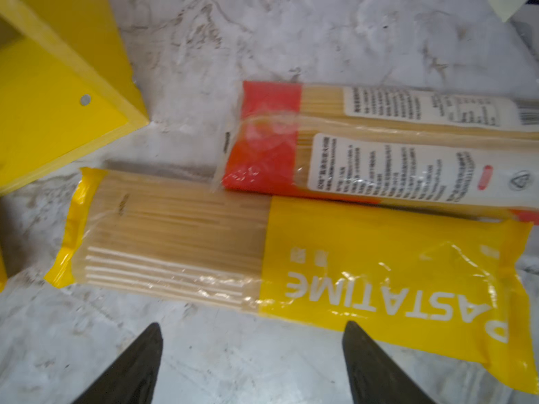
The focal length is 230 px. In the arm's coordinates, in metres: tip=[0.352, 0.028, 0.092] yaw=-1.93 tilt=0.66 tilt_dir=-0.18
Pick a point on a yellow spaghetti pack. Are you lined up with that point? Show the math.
Yellow spaghetti pack: at (284, 270)
Going straight down, the gripper lands at: (260, 306)
Offset right in the image ~ 0.015 m
Offset up in the image ~ 0.020 m
Image right, in the arm's axes = (cos(yaw), sin(yaw)) = (cos(-1.93), sin(-1.93)) = (-0.352, -0.936)
Image up, in the arm's axes = (-sin(yaw), cos(yaw)) = (0.936, -0.352)
Move = offset right * image right + offset up * image up = 0.015 * (-0.352, -0.936) + 0.020 * (0.936, -0.352) = (0.013, -0.021) m
New position = tip + move = (0.352, 0.028) + (0.013, -0.021) = (0.365, 0.007) m
Distance to move = sqrt(0.013**2 + (-0.021)**2) = 0.025 m
Lined up (within 0.02 m)? 0.025 >= 0.02, so no
